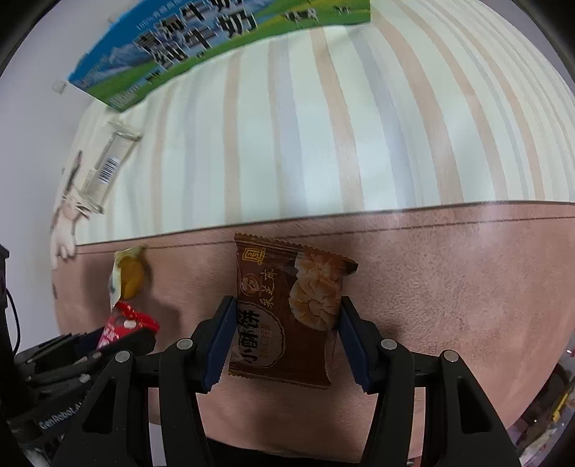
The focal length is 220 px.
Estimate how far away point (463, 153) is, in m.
0.095
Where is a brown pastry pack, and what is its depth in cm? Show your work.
Pixel: (288, 284)
Edge pixels: (238, 304), (337, 321)
Apparent span = √((337 − 238)² + (321 − 304)²) = 100 px
Actual span ≈ 5.1 cm
Distance from the camera = focal length × actual span / apparent span = 220 × 5.1 / 100 = 11.2 cm
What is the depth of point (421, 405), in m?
0.107
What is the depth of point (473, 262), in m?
0.101
